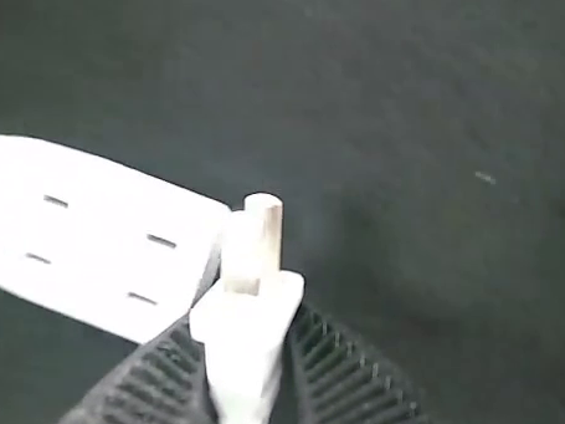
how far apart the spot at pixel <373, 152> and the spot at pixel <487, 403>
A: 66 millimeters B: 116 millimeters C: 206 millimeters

A

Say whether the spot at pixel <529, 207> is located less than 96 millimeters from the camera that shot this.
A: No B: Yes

A

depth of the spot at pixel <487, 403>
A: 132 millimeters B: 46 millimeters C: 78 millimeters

A

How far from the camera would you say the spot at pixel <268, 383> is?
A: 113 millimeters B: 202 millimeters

A

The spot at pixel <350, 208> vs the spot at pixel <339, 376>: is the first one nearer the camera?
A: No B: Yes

A

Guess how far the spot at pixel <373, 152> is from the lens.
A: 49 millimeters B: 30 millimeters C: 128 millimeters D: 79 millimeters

C

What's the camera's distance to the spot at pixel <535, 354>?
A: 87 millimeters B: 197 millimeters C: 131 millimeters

C

